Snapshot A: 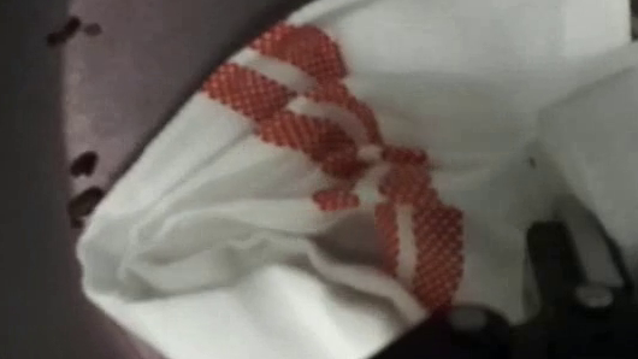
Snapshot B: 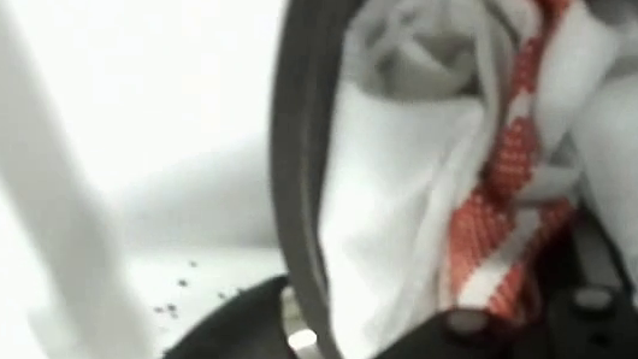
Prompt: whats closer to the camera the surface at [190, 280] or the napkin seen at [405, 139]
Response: napkin seen at [405, 139]

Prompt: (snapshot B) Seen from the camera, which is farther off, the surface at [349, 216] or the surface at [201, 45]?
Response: surface at [201, 45]

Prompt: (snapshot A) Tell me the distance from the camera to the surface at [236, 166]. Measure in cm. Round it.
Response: 18

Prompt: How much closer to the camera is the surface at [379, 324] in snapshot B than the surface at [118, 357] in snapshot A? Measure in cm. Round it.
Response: 6

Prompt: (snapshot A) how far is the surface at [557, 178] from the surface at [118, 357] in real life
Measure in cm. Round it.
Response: 12

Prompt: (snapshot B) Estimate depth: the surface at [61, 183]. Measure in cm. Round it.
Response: 25

